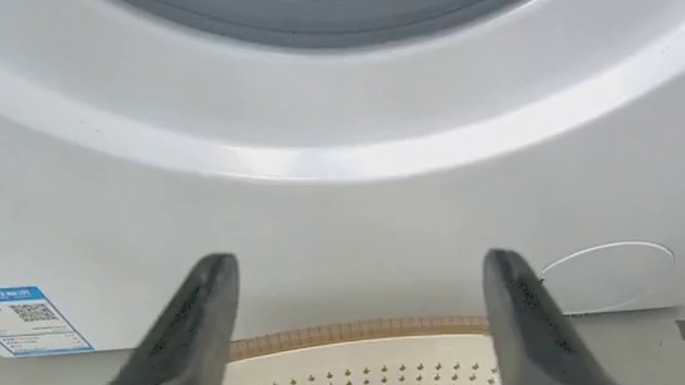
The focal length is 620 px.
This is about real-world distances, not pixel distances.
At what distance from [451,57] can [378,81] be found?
0.040 m

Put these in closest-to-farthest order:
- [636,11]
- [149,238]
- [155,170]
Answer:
[636,11]
[155,170]
[149,238]

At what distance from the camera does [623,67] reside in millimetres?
319

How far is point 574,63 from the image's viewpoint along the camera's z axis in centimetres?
32.3

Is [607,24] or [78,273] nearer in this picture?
[607,24]

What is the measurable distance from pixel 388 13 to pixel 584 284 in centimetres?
28.8

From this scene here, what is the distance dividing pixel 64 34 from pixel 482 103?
215 millimetres

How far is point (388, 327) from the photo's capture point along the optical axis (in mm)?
384

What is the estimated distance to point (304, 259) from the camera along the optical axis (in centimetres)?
42.4

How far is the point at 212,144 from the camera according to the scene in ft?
1.161

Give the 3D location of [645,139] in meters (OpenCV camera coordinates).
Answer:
(0.171, -0.030, 0.342)

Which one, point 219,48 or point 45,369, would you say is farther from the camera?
point 45,369

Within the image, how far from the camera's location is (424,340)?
0.391 m

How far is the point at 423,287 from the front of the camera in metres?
0.460

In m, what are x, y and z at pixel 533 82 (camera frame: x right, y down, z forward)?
(0.102, -0.059, 0.331)

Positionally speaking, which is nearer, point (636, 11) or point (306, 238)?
point (636, 11)

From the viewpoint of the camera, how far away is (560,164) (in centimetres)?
35.6

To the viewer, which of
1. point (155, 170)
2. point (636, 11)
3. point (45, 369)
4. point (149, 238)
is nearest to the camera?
point (636, 11)

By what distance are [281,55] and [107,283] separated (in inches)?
8.84

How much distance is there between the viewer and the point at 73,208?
37.1 cm

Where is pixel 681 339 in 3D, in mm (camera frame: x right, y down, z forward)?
(304, 132, 529)

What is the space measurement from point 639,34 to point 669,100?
0.129 feet

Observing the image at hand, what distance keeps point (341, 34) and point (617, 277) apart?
0.988 feet
